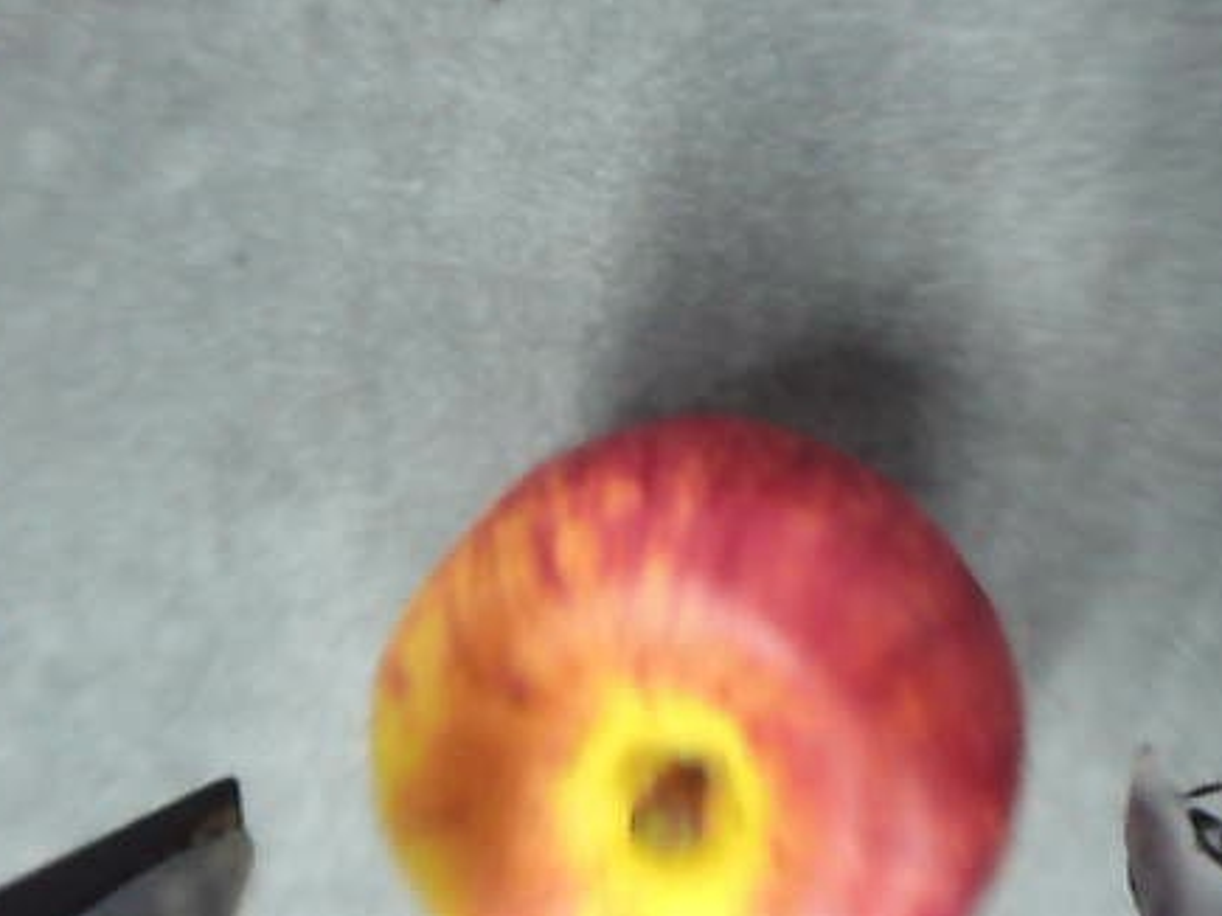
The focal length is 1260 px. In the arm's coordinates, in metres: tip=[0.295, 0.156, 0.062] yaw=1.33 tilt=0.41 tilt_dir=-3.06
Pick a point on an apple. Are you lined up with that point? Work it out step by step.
Apple: at (695, 748)
Where the gripper would land: (700, 816)
Error right in the image ≈ 0.001 m
Error up in the image ≈ 0.008 m
Image right, in the arm's axes = (cos(yaw), sin(yaw)) = (cos(1.33), sin(1.33)) = (0.238, 0.971)
Image up, in the arm's axes = (-sin(yaw), cos(yaw)) = (-0.971, 0.238)
Move = error right * image right + error up * image up = 0.001 * (0.238, 0.971) + 0.008 * (-0.971, 0.238) = (-0.008, 0.003) m
New position = tip + move = (0.295, 0.156) + (-0.008, 0.003) = (0.287, 0.159) m
Distance to move = sqrt((-0.008)^2 + 0.003^2) = 0.009 m
Lined up (within 0.02 m)? 0.009 < 0.02, so yes
